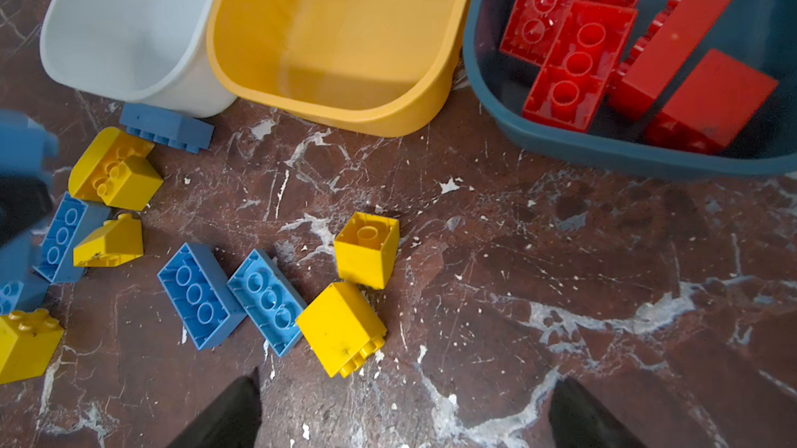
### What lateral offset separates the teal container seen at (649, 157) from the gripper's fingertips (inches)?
Right 4.1 inches

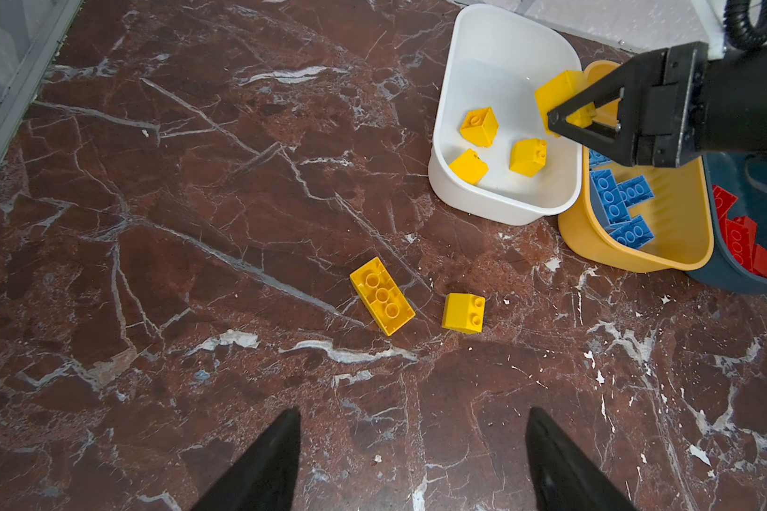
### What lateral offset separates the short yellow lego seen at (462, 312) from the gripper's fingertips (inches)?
Right 2.0 inches

